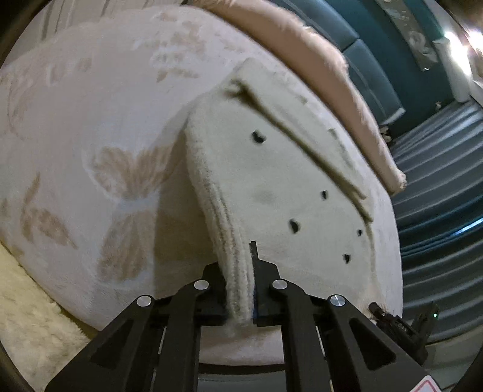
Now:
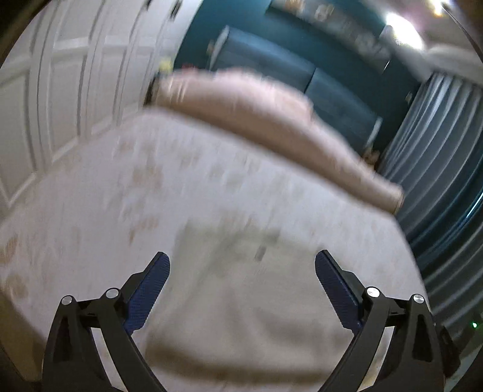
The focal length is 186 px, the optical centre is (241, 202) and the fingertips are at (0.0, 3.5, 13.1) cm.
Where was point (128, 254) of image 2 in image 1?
[155, 87]
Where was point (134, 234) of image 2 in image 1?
[167, 74]
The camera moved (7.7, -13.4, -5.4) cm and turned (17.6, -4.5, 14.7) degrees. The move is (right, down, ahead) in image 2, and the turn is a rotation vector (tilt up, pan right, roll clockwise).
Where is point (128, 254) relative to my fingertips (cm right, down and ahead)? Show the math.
In image 1: (155, 87)
Lens distortion: too large to triangulate
Estimated depth ~ 26.4 cm
Right of the camera ~ -19.1 cm
Down from the camera ~ 8.7 cm
Offset = (right, down, depth) - fingertips = (-19.1, 8.7, 26.4) - (0.0, 3.5, 13.1) = (-19.1, 5.2, 13.3) cm
Between the fingers? no
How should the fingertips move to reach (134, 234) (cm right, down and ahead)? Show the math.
In image 1: (167, 74)
Lens distortion: too large to triangulate
Estimated depth ~ 29.3 cm
Right of the camera ~ -19.4 cm
Down from the camera ~ 5.7 cm
Offset = (right, down, depth) - fingertips = (-19.4, 5.7, 29.3) - (0.0, 3.5, 13.1) = (-19.4, 2.2, 16.2) cm
Between the fingers? no
